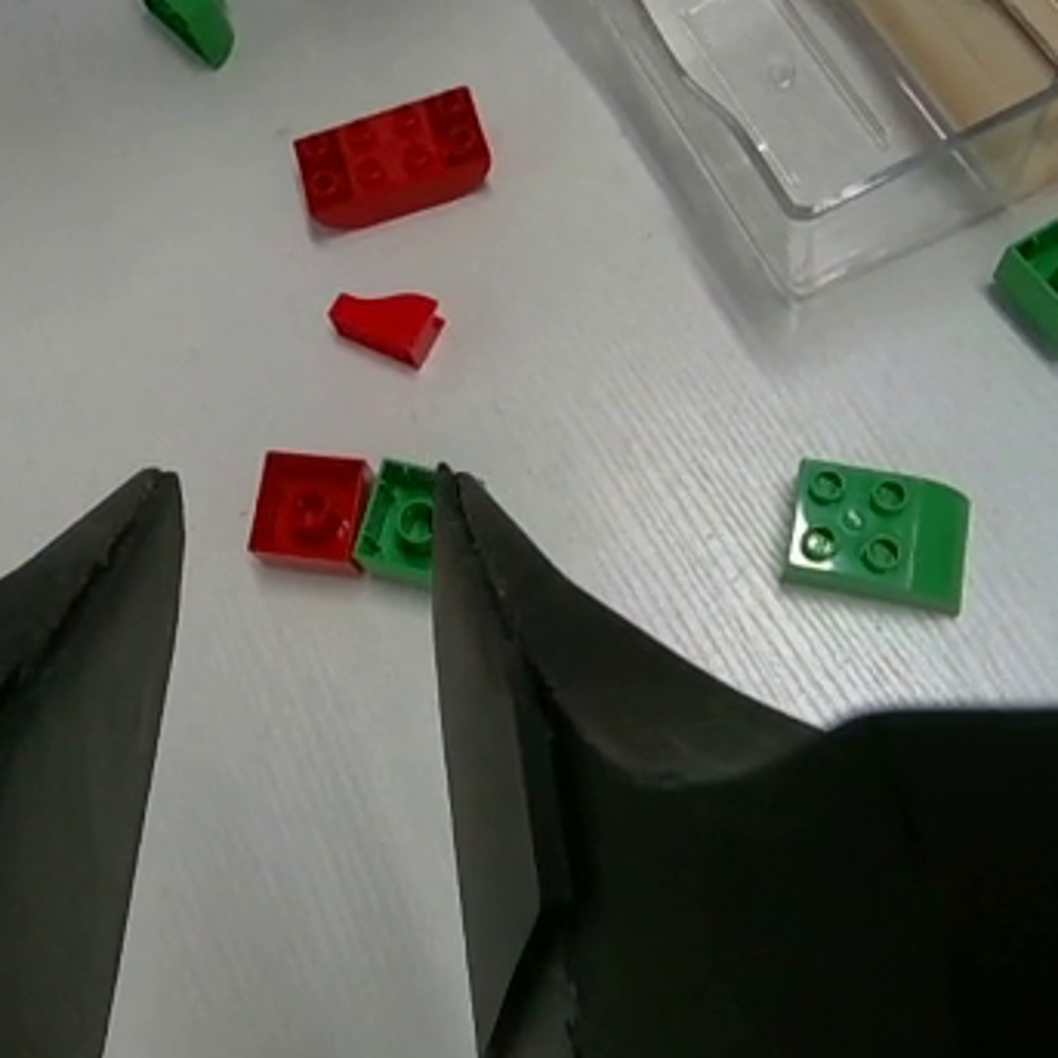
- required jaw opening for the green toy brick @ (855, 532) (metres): 0.045
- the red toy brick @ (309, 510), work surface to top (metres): 0.022
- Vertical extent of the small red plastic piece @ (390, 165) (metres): 0.021
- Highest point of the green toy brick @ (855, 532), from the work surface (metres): 0.022
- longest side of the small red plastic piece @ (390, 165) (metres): 0.062
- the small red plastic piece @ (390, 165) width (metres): 0.034
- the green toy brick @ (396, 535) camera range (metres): 0.359
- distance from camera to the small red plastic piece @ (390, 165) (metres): 0.408
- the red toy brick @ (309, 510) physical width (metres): 0.033
